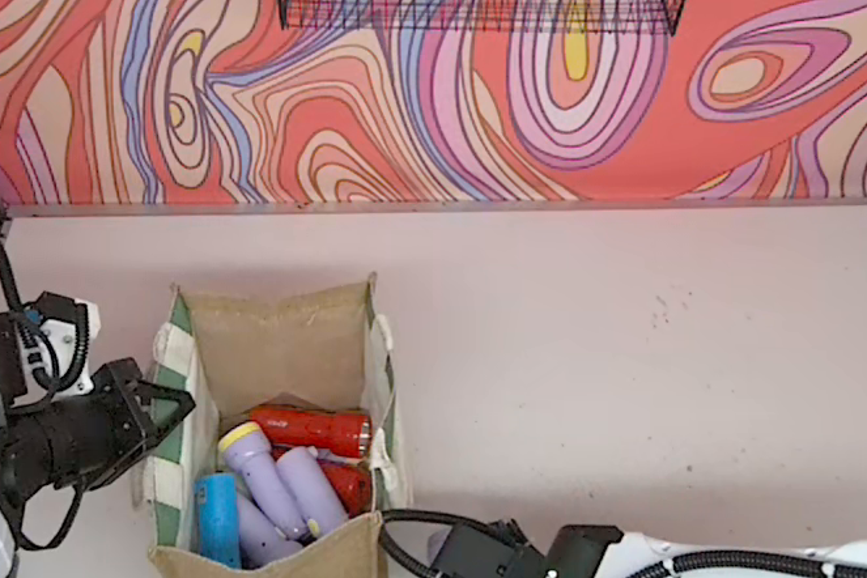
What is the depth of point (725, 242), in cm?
124.5
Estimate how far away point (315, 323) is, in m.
0.86
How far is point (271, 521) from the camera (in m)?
0.89
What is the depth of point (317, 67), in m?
1.11
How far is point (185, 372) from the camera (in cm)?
81.6
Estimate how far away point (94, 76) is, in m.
1.11
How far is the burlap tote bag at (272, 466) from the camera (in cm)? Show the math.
Actual span ≈ 19.7 cm
Endpoints: (145, 473), (398, 459)
Apparent span = √((398 − 145)² + (473 − 459)²) = 253 px
Focal length ≈ 960 px
Distance = focal length × actual span / apparent span = 960 × 19.7 / 253 = 74.8 cm
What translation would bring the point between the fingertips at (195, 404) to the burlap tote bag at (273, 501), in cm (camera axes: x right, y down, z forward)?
5.1, 10.1, 10.2
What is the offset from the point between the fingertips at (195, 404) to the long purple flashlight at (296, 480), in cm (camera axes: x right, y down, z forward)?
7.3, 8.0, 9.1
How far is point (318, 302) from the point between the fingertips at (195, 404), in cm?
13.9
